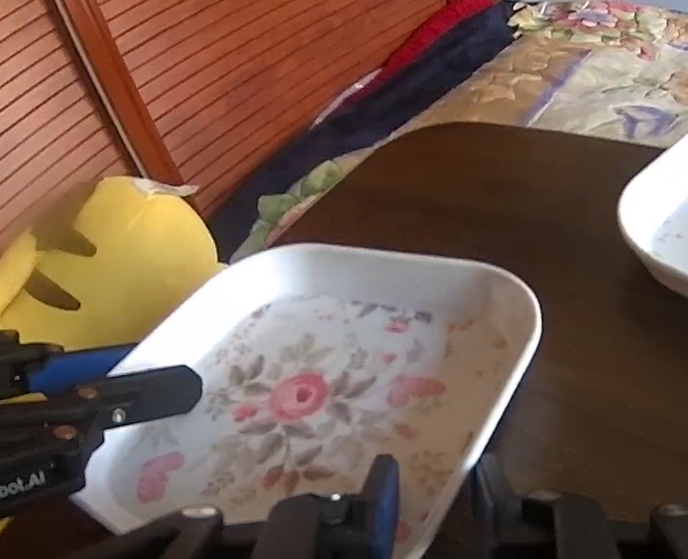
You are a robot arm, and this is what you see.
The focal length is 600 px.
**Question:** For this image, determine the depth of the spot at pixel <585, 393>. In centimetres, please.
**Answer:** Depth: 17 cm.

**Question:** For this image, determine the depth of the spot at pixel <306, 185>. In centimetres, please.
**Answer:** Depth: 72 cm.

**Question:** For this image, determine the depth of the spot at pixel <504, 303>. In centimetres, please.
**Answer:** Depth: 18 cm.

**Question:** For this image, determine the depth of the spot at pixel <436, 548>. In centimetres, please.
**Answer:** Depth: 15 cm.

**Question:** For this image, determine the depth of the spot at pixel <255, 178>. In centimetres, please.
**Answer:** Depth: 77 cm.

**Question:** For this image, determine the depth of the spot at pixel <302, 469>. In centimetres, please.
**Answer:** Depth: 16 cm.

